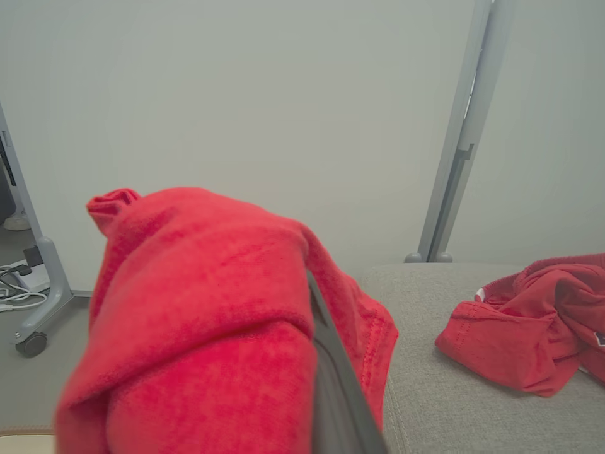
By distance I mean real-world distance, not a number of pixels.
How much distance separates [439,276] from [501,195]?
0.412m

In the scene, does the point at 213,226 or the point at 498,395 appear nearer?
the point at 213,226

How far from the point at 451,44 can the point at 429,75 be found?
6.3cm

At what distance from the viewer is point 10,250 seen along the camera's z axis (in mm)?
1202

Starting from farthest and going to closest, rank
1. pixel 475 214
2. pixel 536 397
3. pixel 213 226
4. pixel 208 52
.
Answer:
pixel 475 214 > pixel 208 52 > pixel 536 397 > pixel 213 226

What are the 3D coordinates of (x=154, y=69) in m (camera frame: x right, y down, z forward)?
(-0.298, -0.316, 0.620)

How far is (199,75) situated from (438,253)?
2.236 ft

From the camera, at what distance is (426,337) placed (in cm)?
33.8

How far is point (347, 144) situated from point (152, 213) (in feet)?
2.132

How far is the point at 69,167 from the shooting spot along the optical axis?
68.7cm

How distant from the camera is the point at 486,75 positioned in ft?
2.131

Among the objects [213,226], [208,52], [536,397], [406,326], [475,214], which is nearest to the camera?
[213,226]

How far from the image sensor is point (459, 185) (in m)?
0.736

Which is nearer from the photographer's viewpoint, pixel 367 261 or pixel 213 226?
pixel 213 226

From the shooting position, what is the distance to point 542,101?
667 millimetres

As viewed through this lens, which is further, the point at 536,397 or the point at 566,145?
the point at 566,145

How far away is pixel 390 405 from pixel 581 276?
200mm

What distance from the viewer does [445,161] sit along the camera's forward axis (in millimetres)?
715

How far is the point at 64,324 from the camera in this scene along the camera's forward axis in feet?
2.632

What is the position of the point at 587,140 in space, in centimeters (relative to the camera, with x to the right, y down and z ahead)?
(60.1, -18.3, 69.3)

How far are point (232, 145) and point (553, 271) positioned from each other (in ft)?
1.941

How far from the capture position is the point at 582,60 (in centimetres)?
63.6

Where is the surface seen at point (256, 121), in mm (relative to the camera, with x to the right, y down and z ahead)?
(-99, -221, 667)
